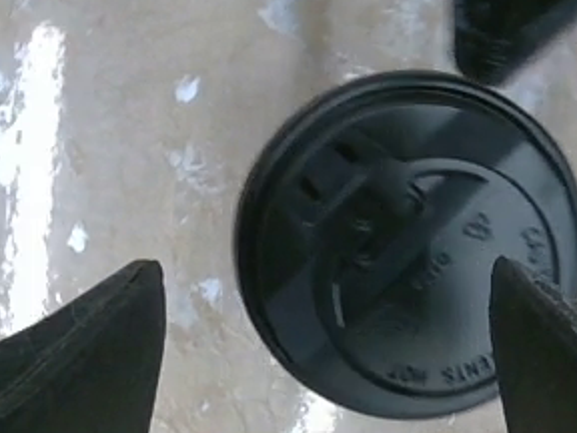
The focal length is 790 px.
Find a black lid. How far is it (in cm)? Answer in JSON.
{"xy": [383, 205], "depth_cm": 18.7}
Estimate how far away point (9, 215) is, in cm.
29.6
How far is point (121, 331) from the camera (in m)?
0.12
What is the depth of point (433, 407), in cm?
19.6
